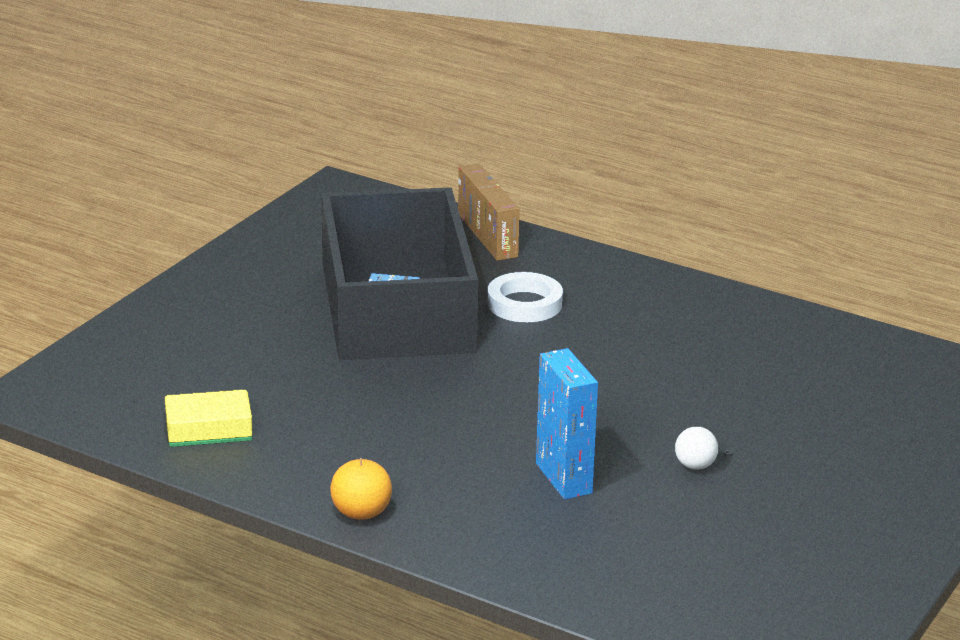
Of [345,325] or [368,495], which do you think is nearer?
[368,495]

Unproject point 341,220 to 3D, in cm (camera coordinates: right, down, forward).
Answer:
(-21.2, -15.2, 346.5)

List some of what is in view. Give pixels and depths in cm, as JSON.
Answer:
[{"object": "box", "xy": [566, 423], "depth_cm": 289.6}, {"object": "ball", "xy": [696, 448], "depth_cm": 298.4}]

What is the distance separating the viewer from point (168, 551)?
4.422m

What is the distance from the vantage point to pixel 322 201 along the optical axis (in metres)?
3.432

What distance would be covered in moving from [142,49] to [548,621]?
418.9cm

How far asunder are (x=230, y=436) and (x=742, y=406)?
2.333ft

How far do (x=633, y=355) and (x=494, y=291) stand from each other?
0.247 m

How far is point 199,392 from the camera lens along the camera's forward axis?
316.8 cm

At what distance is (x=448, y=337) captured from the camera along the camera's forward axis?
10.688ft

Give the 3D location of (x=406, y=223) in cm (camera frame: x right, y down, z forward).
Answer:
(-11.3, -14.8, 348.3)

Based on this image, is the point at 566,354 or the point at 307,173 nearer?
the point at 566,354

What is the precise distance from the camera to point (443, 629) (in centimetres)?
422.1

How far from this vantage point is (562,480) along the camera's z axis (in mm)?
2944

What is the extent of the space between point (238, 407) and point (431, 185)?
9.322 ft

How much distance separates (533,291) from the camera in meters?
3.437

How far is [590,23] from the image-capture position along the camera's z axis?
678.9 cm

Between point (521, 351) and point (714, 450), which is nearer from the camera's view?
point (714, 450)
